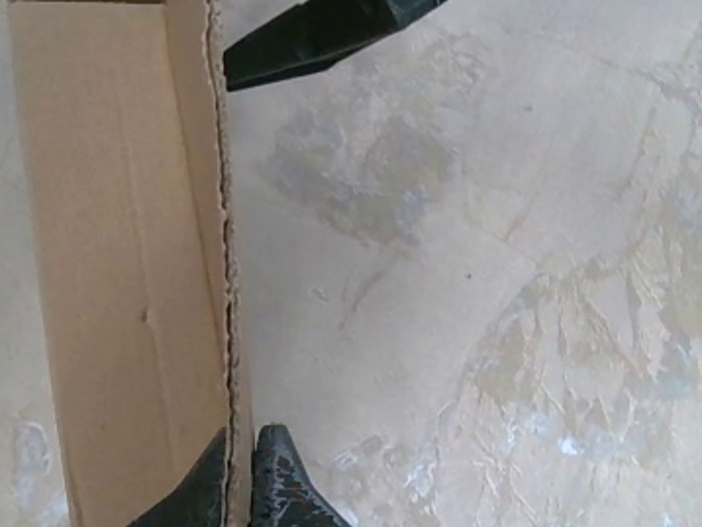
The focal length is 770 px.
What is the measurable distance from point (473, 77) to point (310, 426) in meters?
0.207

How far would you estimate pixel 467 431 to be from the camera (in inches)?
12.92

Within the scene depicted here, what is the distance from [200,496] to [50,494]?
20.0 cm

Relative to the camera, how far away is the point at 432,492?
31.3 centimetres

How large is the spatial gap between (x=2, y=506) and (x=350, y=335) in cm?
15.4

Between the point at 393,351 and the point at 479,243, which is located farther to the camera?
the point at 479,243

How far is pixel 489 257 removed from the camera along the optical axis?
1.205 ft

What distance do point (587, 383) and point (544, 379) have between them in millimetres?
22

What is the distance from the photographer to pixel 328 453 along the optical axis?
30.7 cm

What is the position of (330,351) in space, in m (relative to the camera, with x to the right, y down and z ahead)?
(-0.009, 0.038, 0.325)

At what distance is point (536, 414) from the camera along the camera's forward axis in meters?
0.341

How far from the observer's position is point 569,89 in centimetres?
42.6

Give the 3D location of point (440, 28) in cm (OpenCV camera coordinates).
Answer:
(4.7, -12.4, 41.7)

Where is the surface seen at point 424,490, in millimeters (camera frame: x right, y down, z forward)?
(30, 94, 312)

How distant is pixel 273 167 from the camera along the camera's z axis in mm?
355

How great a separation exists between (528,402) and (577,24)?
22.7 centimetres

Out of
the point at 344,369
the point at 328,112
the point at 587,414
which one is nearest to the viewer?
the point at 344,369

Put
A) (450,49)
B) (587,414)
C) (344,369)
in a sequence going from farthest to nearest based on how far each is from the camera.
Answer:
(450,49)
(587,414)
(344,369)

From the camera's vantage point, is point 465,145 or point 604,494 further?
point 465,145

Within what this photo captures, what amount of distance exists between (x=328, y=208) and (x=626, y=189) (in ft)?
0.534

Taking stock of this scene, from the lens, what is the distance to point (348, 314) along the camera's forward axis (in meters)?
0.335

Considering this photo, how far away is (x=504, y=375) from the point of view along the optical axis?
13.56 inches

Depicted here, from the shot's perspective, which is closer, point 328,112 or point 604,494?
point 604,494
